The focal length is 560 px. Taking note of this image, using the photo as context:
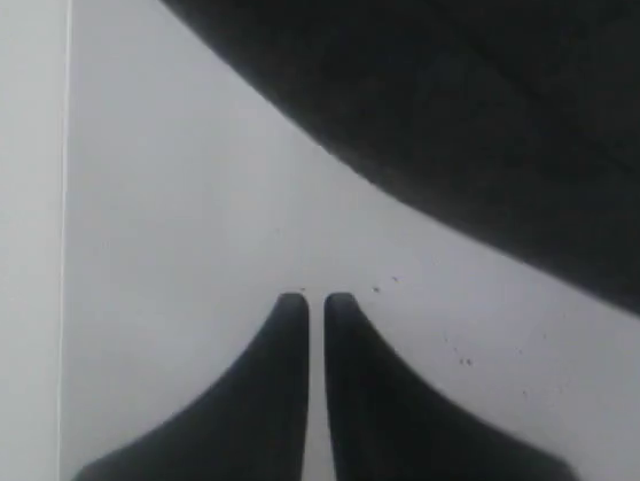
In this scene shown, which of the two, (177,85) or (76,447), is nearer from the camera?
(177,85)

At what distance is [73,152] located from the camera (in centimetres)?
54.8

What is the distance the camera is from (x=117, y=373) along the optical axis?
64.7 centimetres

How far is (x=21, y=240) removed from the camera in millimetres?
563

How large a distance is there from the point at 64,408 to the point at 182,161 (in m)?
0.330

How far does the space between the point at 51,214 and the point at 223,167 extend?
0.197 m

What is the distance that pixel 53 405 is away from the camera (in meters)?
0.661

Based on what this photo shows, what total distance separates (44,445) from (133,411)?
10.8 cm

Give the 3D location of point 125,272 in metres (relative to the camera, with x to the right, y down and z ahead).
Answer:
(-0.213, 0.035, 0.625)

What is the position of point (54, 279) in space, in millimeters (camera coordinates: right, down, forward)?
(-287, 41, 618)

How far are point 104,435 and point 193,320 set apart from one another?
0.171 meters

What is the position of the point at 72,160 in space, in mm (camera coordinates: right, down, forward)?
(-242, -79, 552)

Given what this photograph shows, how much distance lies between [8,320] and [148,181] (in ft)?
0.665

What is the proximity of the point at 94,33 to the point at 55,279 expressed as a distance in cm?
26.9

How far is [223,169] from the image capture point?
531 mm

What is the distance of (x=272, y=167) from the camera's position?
0.517m

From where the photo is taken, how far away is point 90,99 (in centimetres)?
52.3

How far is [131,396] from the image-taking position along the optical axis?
65.0 cm

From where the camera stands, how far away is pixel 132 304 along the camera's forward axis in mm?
631
